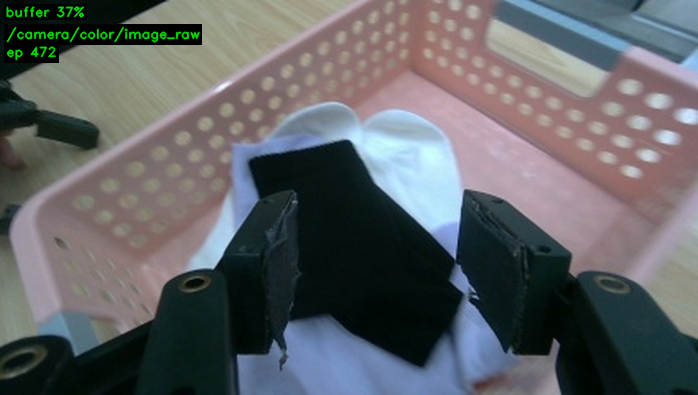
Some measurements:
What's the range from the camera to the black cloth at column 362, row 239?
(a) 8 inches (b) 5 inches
a

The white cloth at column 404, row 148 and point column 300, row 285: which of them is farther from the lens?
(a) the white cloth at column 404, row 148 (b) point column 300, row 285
a

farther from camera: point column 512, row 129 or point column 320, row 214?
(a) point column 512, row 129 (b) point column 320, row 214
a

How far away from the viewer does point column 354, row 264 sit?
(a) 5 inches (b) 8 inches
b

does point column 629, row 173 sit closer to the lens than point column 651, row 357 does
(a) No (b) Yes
a

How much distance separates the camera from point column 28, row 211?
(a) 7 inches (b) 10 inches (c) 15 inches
a

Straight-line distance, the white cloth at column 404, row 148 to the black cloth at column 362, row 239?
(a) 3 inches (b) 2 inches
a

